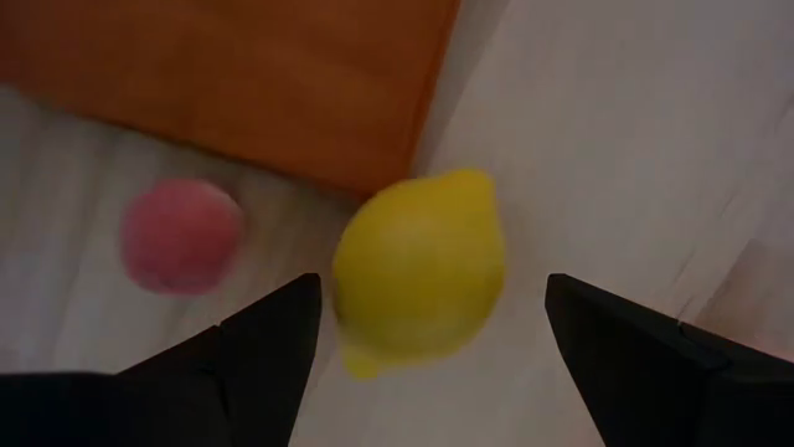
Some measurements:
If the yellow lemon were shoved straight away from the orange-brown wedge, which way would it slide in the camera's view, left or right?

Right

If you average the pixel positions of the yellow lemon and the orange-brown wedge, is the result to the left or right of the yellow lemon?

Left

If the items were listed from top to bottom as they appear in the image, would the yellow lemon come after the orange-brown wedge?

Yes

